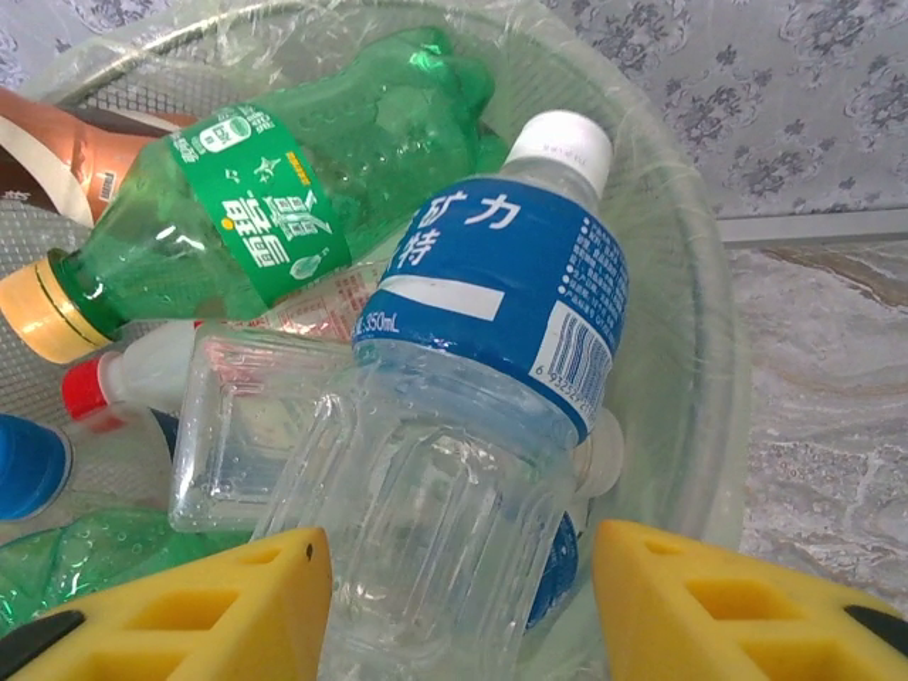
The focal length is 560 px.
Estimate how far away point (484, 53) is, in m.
0.18
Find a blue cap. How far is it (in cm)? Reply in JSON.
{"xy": [33, 450], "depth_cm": 17.2}
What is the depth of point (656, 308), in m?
0.14
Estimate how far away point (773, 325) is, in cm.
40.5
